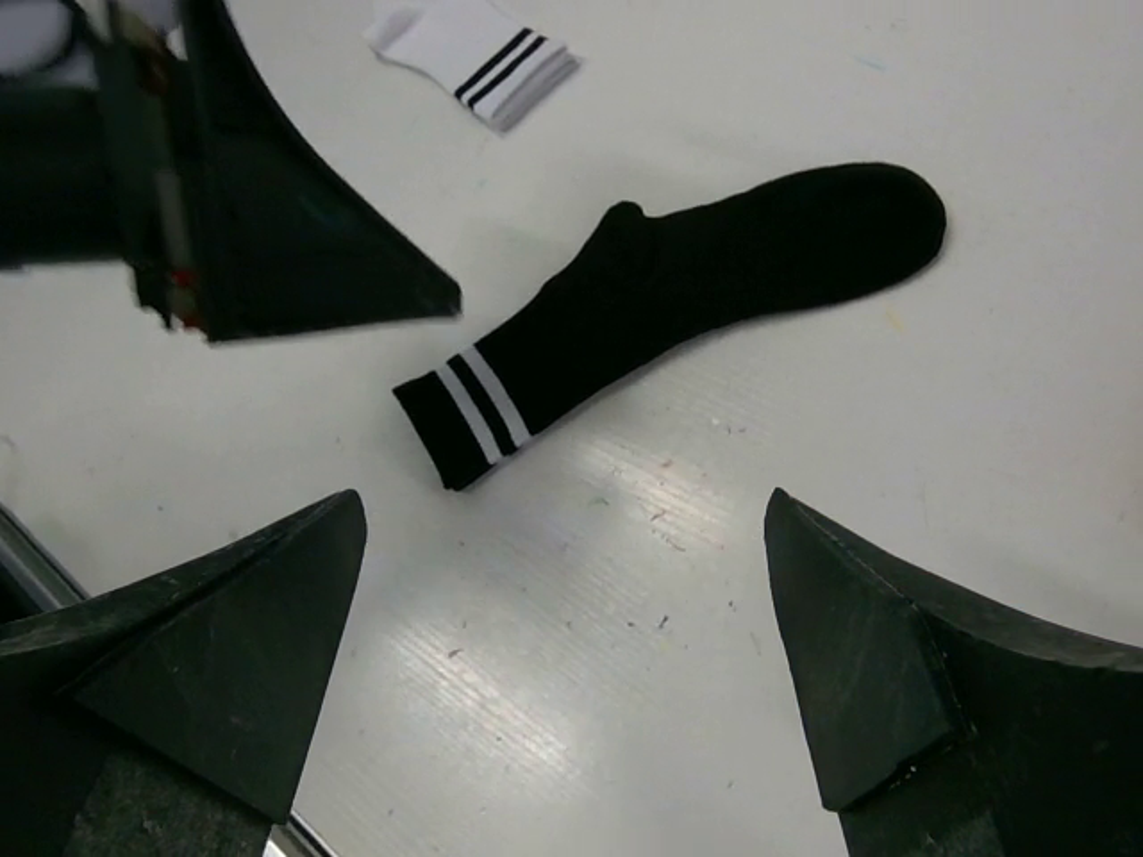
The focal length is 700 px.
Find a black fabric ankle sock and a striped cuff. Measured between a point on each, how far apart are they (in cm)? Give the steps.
Black fabric ankle sock: pixel (827, 236), depth ≈ 37.0 cm
Striped cuff: pixel (467, 418), depth ≈ 39.6 cm
Gap across the image ≈ 21.8 cm
Depth gap = 39.6 − 37.0 = 2.6 cm
Total distance = √(gap across the image² + depth gap²) = √(21.8² + 2.6²) = 22.0 cm
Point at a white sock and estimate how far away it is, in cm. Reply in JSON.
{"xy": [497, 66], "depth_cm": 48.2}
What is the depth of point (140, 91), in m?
0.197
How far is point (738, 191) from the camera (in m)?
0.405
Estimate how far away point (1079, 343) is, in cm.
32.9
